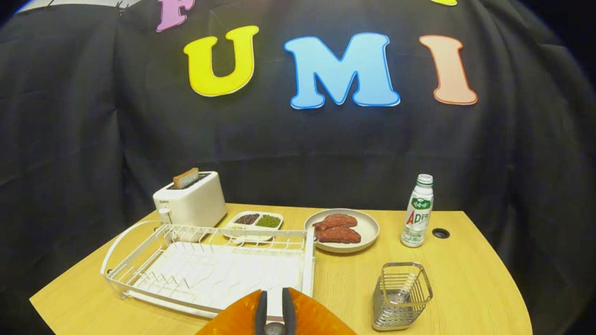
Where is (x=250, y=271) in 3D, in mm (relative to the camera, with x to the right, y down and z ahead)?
(-98, 249, 438)

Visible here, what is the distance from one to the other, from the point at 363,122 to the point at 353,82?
0.149 meters

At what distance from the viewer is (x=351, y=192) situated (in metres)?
0.778

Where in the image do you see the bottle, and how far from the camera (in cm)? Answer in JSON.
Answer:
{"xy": [418, 210], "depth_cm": 47.9}

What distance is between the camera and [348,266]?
458 millimetres

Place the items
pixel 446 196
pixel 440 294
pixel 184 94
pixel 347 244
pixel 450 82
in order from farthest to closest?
pixel 184 94 > pixel 446 196 > pixel 450 82 > pixel 347 244 > pixel 440 294

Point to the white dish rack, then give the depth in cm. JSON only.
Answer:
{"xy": [209, 267], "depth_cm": 45.0}

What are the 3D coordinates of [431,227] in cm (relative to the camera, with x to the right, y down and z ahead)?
(40.4, 18.8, 60.2)

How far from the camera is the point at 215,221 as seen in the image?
2.214ft

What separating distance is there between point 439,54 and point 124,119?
1.314 metres

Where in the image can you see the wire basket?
(401, 295)

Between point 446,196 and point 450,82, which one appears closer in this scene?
point 450,82

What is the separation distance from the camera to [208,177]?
670 millimetres

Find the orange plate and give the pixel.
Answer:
[242,328]

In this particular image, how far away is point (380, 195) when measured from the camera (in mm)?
757

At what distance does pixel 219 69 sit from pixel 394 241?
84.7 centimetres

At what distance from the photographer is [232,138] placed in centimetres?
81.1

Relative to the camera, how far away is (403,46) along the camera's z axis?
61.7 centimetres

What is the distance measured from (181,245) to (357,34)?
0.906 meters

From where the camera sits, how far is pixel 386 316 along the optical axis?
0.259 metres

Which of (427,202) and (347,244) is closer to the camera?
(427,202)

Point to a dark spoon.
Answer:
(275, 332)
